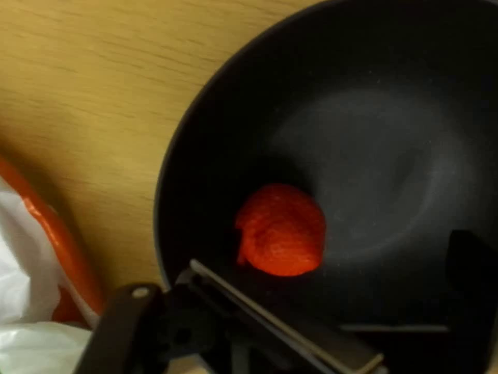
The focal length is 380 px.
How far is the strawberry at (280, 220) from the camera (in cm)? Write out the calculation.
Physical size ~ 4.1 cm
Edges: (280, 184), (280, 276)
Apparent size = 276 - 184 = 92 px
Distance from the camera = focal length * physical size / apparent size = 380 * 4.1 / 92 = 16.9 cm
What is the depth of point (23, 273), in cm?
17.5
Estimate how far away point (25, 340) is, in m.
0.17
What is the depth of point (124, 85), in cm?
18.1
